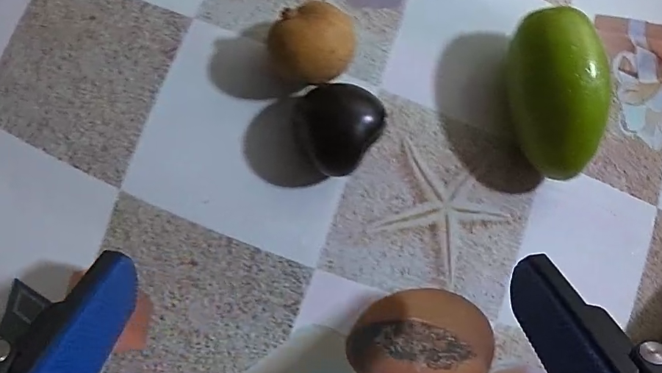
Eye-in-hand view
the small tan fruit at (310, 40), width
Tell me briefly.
The small tan fruit at (310, 40) measures 2.6cm across.
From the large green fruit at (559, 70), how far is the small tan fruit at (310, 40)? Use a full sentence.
The small tan fruit at (310, 40) lies at a distance from the large green fruit at (559, 70) of about 7.5cm.
